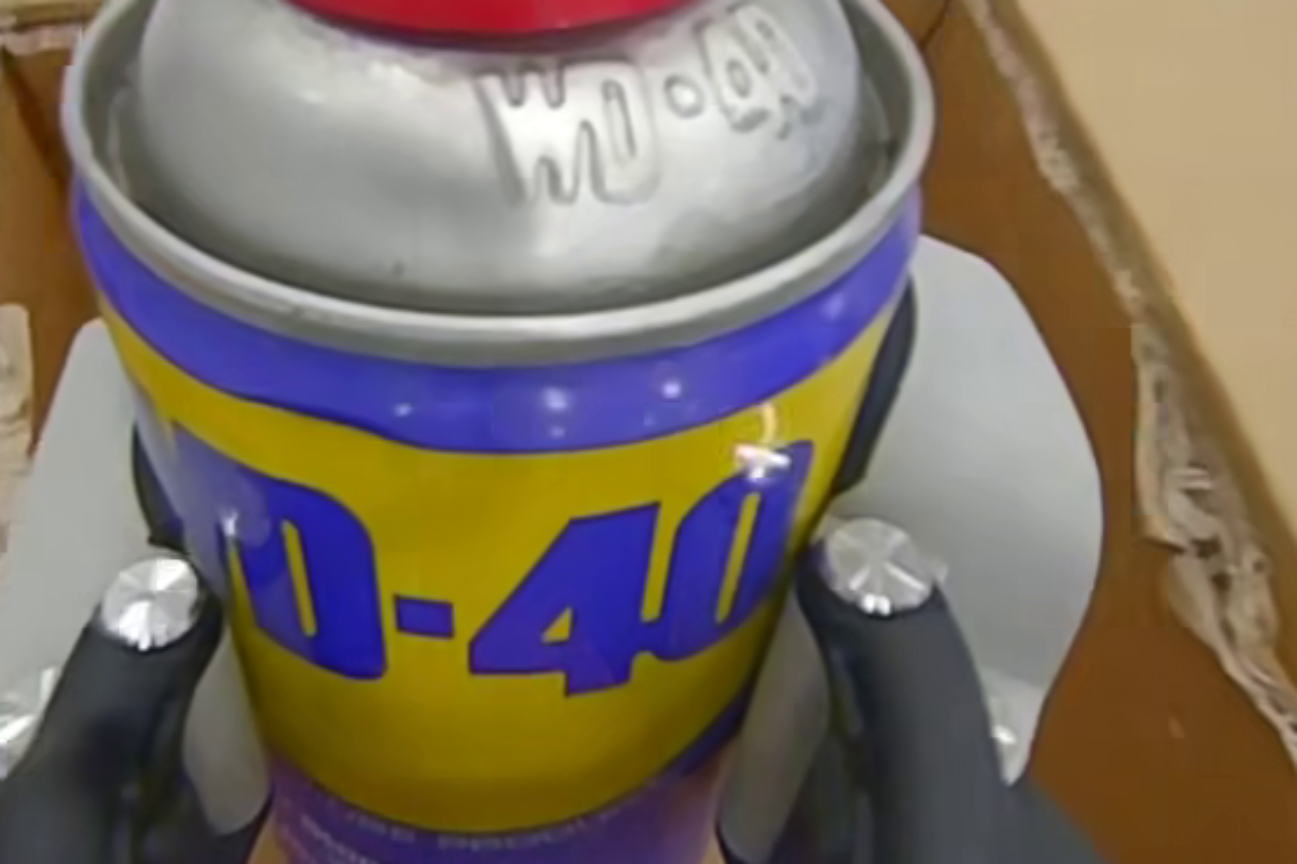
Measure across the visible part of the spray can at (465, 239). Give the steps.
Physical size ≈ 5.7 cm
Endpoints: (88, 265), (917, 208)
Apparent size = √((917 − 88)² + (265 − 208)²) = 831 px
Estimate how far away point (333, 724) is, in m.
0.09
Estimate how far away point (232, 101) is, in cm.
7.3
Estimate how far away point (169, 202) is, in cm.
7.6
